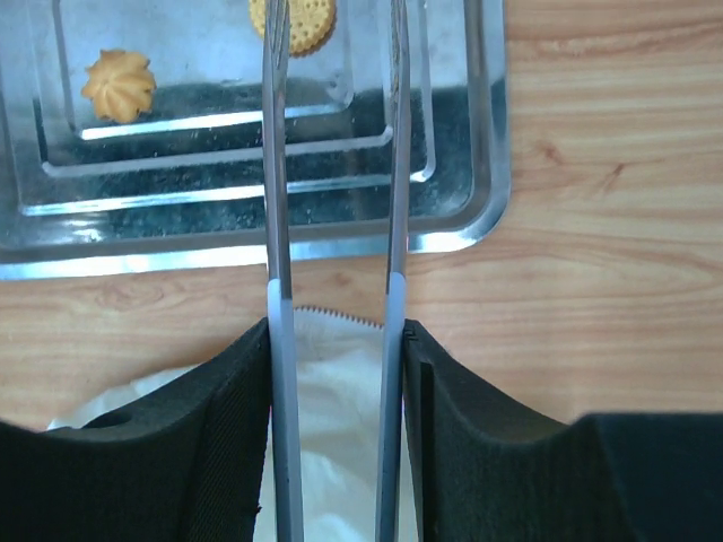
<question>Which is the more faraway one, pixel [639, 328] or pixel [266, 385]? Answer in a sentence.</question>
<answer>I'd go with pixel [639, 328].</answer>
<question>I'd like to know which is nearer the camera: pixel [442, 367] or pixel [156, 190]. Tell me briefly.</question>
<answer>Should be pixel [442, 367].</answer>
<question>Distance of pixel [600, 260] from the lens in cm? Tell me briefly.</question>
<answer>Around 28.1 cm.</answer>
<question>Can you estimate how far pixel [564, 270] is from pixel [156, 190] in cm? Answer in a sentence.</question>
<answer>It comes to 25.1 cm.</answer>
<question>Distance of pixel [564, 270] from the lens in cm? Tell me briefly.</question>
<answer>Around 28.3 cm.</answer>
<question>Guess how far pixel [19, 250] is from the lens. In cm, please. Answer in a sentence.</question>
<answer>I'd estimate 31.0 cm.</answer>
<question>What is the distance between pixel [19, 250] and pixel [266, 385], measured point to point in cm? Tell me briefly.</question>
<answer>~28.0 cm</answer>
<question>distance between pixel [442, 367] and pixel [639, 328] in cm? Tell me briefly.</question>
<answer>About 23.2 cm, straight-line.</answer>
